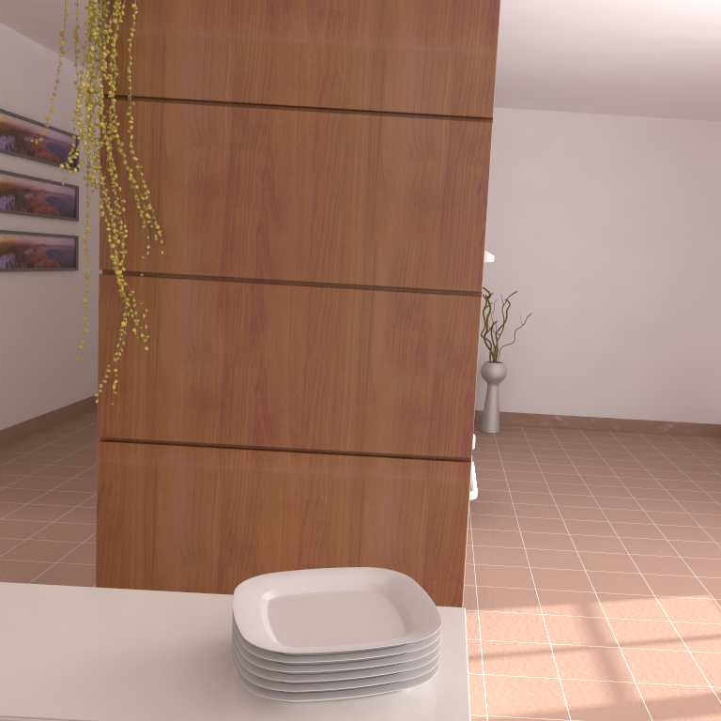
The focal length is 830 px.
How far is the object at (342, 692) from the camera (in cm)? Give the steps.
Opposite edges: (233, 661), (437, 670)
Physical size ≈ 23.7 cm
Size in the image = √((437 - 233)² + (670 - 661)²) = 204 px
Depth = focal length × physical size / size in the image = 830 × 23.7 / 204 = 96.4 cm
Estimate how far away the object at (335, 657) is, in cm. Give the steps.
Opposite edges: (236, 643), (428, 655)
Physical size ≈ 22.1 cm
Size in the image = √((428 - 236)² + (655 - 643)²) = 192 px
Depth = focal length × physical size / size in the image = 830 × 22.1 / 192 = 95.5 cm
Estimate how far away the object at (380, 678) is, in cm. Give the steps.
Opposite edges: (232, 657), (439, 661)
Physical size ≈ 23.8 cm
Size in the image = √((439 - 232)² + (661 - 657)²) = 207 px
Depth = focal length × physical size / size in the image = 830 × 23.8 / 207 = 95.4 cm
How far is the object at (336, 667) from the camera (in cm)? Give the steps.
Opposite edges: (235, 645), (437, 650)
Physical size ≈ 23.3 cm
Size in the image = √((437 - 235)² + (650 - 645)²) = 202 px
Depth = focal length × physical size / size in the image = 830 × 23.3 / 202 = 95.7 cm
